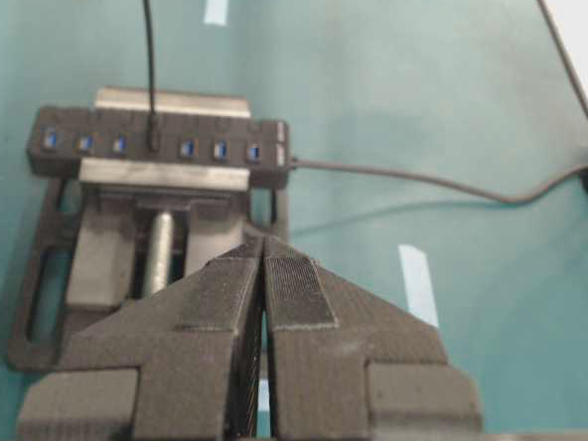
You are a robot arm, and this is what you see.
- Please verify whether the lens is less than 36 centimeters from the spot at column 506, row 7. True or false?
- false
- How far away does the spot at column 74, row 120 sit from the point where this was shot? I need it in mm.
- Its depth is about 393 millimeters.
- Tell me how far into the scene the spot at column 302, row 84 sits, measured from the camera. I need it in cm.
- 52.3 centimeters, roughly.
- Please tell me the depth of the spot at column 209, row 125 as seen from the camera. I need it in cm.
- Somewhere near 40.1 centimeters.
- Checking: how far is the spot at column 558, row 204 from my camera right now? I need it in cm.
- It's roughly 48.0 centimeters from the lens.
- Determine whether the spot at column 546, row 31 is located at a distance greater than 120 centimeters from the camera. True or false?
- false
